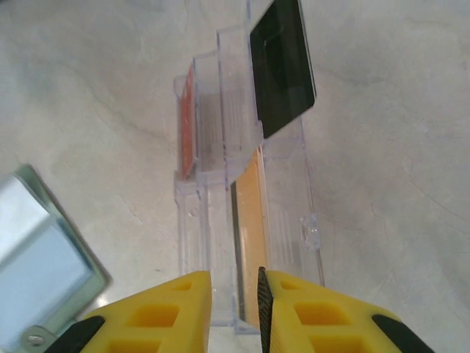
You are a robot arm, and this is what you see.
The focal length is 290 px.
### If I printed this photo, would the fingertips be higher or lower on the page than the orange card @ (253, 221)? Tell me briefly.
In the photo, the fingertips appear lower than the orange card @ (253, 221).

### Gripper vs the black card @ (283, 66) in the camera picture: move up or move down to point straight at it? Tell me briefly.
Looks like up.

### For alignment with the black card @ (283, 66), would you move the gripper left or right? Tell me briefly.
Should be right.

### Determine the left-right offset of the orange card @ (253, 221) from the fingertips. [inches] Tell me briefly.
Estimate: 0.4 inches to the right.

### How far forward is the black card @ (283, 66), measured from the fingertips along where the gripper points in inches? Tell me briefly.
Estimated 4.1 inches.

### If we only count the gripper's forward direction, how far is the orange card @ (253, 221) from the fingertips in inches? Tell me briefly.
Around 2.4 inches forward.

